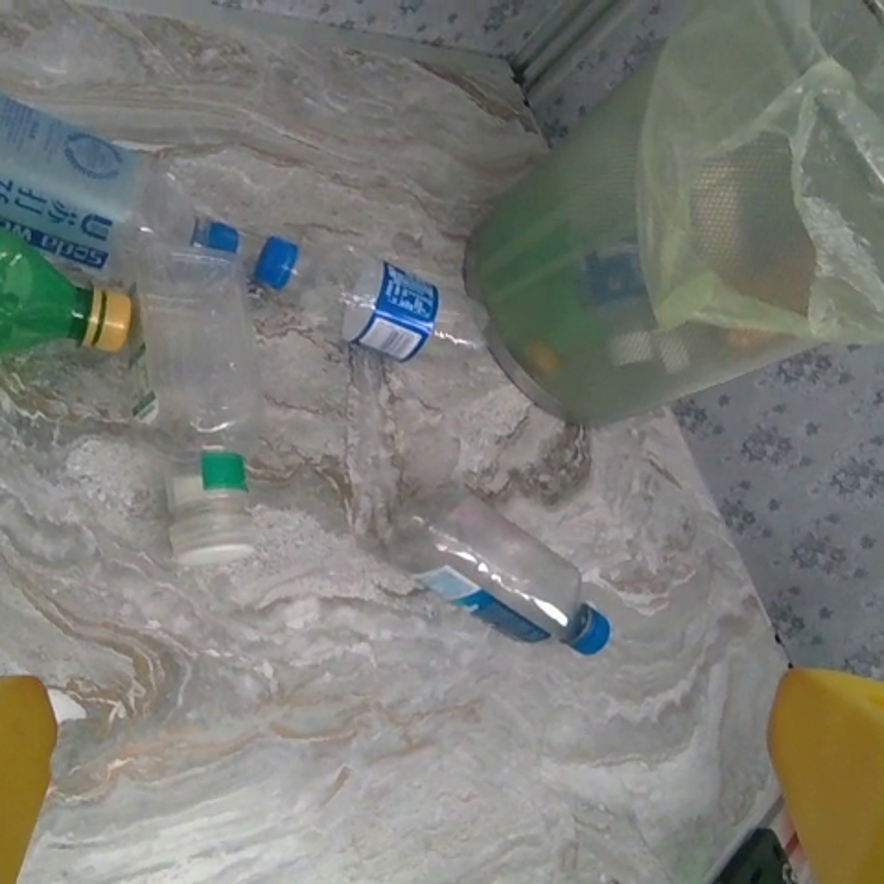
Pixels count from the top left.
Prompt: If the photo were read like a map with north at the top, which of the blue cap located at (275, 262) or the loose plastic bottles located at (205, 396) would be further south?
A) the blue cap
B) the loose plastic bottles
Response: B) the loose plastic bottles

Prompt: When handing tools across in bottom-to-top image order, which of the loose plastic bottles located at (205, 396) or the blue cap located at (275, 262) passes over first?
A) the blue cap
B) the loose plastic bottles
Response: B) the loose plastic bottles

Prompt: If you stood in front of the camera looking at it, would the blue cap located at (275, 262) be on your left?
A) yes
B) no
Response: B) no

